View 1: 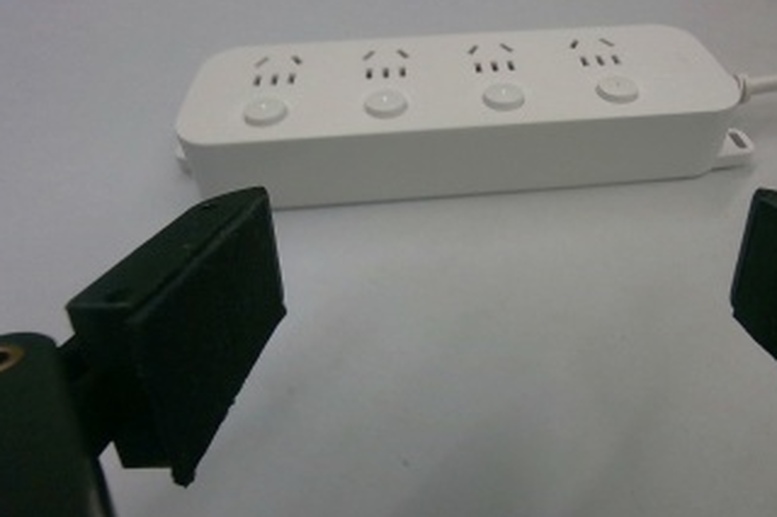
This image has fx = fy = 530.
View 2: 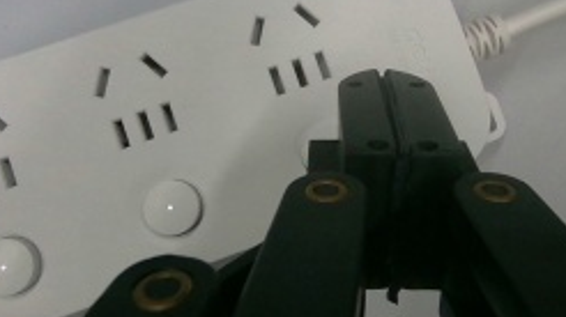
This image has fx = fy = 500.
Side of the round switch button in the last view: left.
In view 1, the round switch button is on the right.
